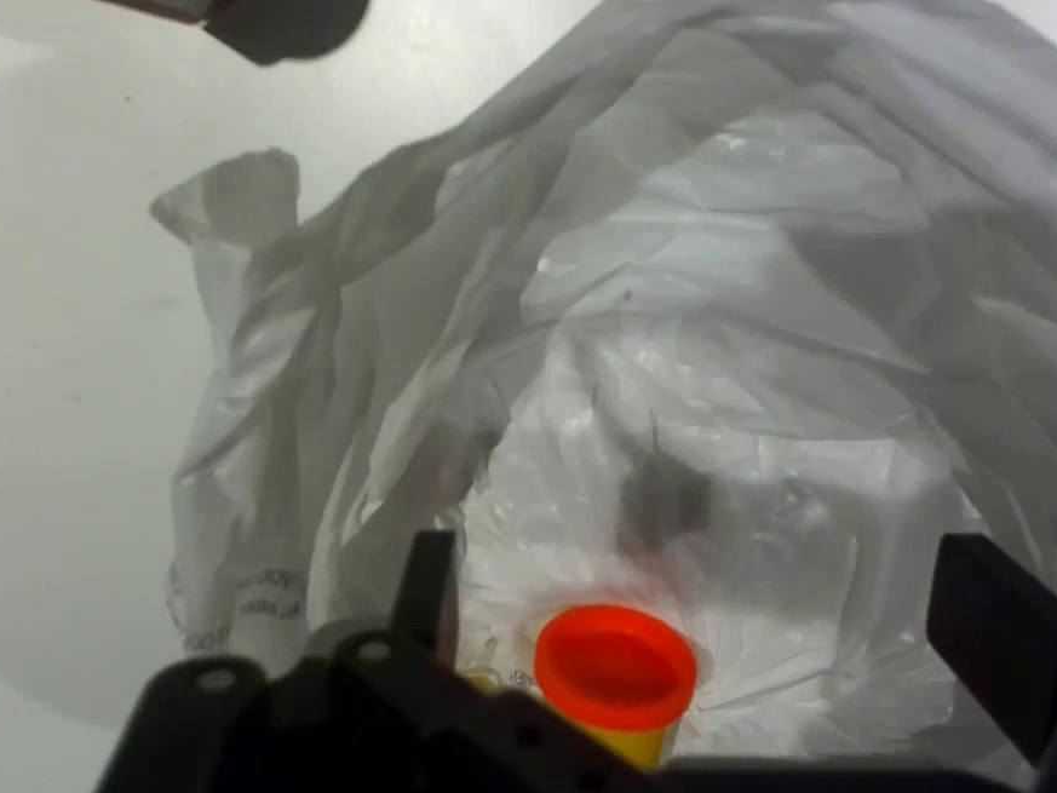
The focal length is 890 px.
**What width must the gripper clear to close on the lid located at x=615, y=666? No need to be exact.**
Maybe 5 cm.

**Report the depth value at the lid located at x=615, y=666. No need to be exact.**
It's about 28 cm away.

